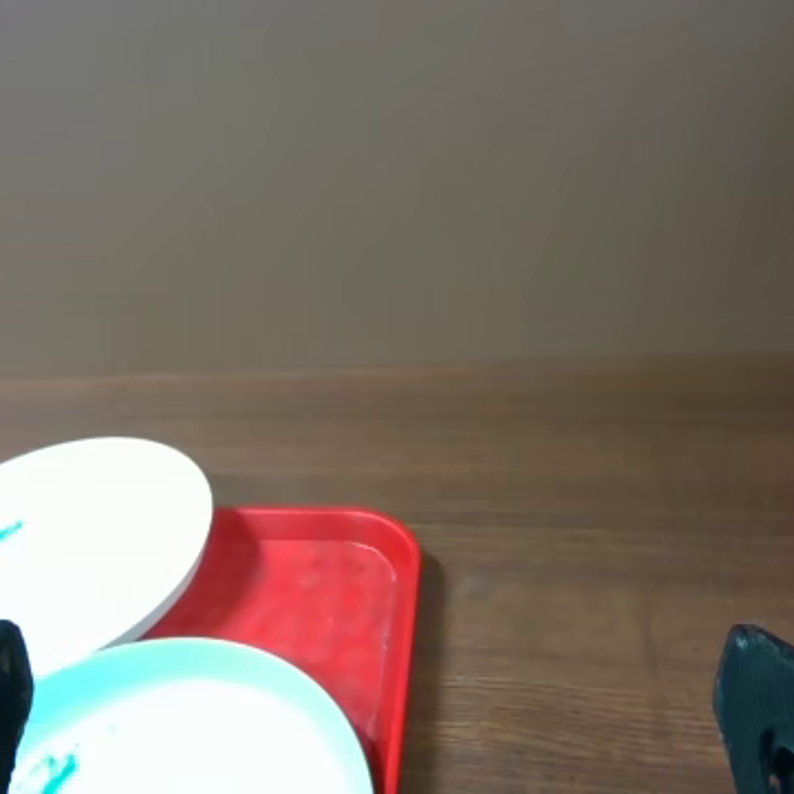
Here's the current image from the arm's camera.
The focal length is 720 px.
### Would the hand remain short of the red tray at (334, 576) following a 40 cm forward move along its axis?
no

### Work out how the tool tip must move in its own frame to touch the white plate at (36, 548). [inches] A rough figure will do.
Move 8 in left, 7 in down and 10 in forward.

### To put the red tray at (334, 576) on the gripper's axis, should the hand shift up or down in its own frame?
To aim directly at the red tray at (334, 576), the end effector must shift, in its own frame, down.

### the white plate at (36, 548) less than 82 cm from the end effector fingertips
yes

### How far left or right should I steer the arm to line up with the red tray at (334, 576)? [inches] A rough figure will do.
Something like 1 in left.

